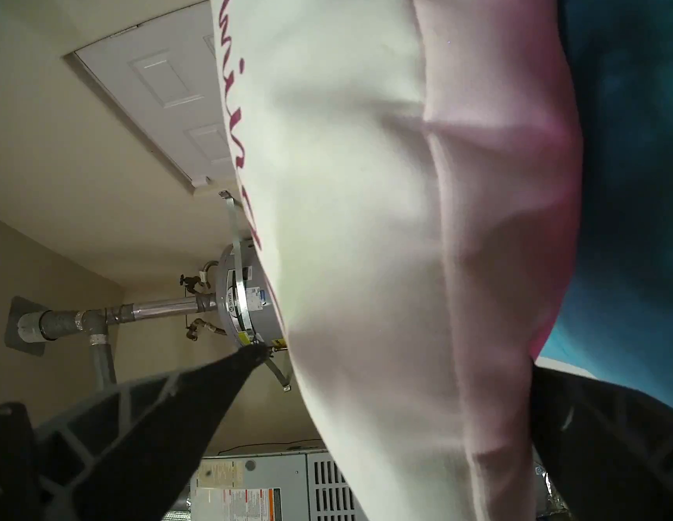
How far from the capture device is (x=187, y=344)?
2497mm

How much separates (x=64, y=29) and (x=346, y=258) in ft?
4.786

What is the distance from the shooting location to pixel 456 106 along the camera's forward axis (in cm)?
7.6

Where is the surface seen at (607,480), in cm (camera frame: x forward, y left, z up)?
(5.9, -5.0, -4.1)

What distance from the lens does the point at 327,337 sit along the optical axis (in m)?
0.090

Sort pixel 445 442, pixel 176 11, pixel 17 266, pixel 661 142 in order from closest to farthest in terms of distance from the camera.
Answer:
1. pixel 445 442
2. pixel 661 142
3. pixel 176 11
4. pixel 17 266

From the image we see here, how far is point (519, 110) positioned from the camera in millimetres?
78

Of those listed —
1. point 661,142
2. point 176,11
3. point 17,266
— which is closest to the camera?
point 661,142

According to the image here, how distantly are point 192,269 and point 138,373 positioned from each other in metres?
0.778

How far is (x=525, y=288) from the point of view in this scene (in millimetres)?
81

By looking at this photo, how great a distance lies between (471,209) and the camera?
0.075 m

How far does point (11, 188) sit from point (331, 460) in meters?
1.938

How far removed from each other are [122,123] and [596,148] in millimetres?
1691

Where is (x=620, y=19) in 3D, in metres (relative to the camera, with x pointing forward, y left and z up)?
(0.105, -0.095, 0.083)

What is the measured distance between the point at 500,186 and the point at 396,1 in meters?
0.046

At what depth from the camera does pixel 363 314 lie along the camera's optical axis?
0.083m

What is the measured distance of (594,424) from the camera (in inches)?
2.54

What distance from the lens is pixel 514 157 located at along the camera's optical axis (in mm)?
79

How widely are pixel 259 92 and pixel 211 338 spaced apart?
255.7 cm

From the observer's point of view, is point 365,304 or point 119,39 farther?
point 119,39

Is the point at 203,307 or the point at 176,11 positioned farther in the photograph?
the point at 203,307

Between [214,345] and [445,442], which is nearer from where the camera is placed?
[445,442]

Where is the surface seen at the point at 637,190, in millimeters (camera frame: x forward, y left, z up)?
(103, -93, 22)
